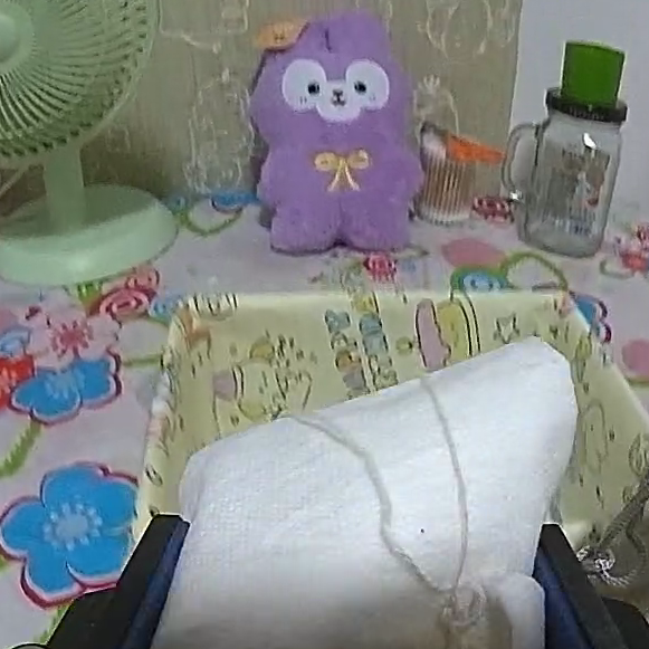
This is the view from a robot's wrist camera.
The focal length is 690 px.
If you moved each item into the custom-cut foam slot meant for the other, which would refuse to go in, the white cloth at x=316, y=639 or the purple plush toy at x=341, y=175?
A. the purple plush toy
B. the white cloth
A
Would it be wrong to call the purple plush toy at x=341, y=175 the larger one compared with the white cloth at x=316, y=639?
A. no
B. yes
A
